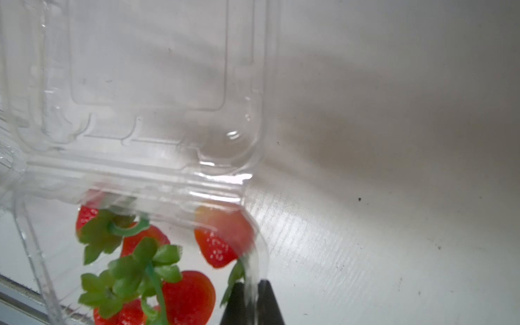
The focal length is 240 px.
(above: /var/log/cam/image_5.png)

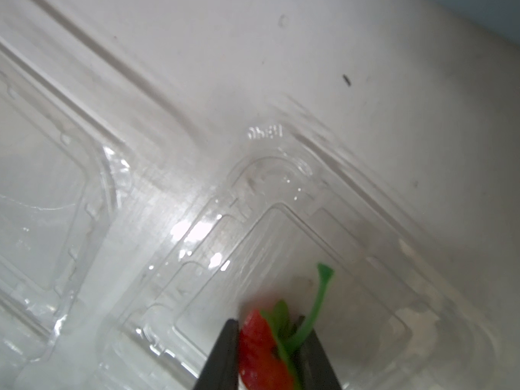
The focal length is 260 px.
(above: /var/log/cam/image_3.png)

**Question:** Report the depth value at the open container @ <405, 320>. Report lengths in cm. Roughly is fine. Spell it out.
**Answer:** nine centimetres

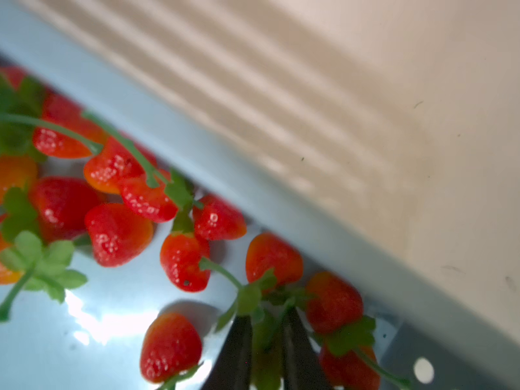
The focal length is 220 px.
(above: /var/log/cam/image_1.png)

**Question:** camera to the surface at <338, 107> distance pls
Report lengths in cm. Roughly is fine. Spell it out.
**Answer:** twelve centimetres

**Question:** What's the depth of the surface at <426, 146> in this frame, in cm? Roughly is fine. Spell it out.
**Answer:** twelve centimetres

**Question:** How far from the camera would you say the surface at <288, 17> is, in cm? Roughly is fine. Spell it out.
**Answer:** eleven centimetres

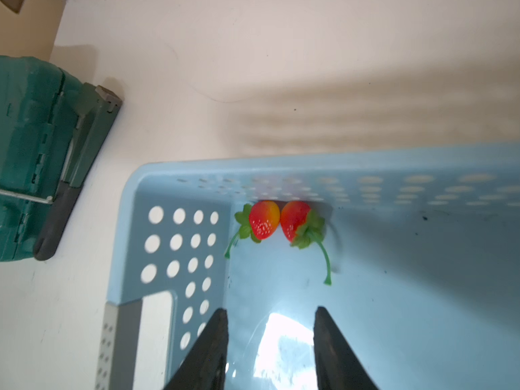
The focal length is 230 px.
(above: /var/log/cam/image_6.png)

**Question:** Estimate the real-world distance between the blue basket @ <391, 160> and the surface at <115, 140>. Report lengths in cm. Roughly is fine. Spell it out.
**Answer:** thirty centimetres

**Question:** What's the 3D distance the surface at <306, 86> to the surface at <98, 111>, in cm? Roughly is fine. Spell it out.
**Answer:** twenty-four centimetres

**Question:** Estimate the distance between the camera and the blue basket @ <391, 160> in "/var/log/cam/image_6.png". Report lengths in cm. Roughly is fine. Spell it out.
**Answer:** seven centimetres

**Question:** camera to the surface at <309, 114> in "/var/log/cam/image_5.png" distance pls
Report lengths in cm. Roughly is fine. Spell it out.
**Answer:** sixteen centimetres

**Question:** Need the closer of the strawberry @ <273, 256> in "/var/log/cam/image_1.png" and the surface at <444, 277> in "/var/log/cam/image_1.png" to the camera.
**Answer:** the strawberry @ <273, 256> in "/var/log/cam/image_1.png"

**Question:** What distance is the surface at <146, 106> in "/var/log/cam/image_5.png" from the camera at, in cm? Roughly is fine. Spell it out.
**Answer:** sixteen centimetres

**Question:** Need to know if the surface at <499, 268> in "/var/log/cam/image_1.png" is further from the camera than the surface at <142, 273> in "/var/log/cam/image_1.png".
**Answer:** yes

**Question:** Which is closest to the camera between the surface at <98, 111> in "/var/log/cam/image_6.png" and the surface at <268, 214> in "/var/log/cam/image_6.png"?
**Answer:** the surface at <268, 214> in "/var/log/cam/image_6.png"

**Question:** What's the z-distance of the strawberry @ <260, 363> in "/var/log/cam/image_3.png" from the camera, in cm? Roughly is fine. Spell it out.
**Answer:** eight centimetres

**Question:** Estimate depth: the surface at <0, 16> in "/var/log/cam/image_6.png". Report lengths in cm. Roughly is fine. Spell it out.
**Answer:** thirty-eight centimetres

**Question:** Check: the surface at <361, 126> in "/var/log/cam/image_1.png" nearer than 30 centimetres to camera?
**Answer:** yes

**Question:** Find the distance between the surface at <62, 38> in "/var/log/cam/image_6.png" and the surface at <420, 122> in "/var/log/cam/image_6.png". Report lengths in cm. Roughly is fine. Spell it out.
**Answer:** fifty-two centimetres

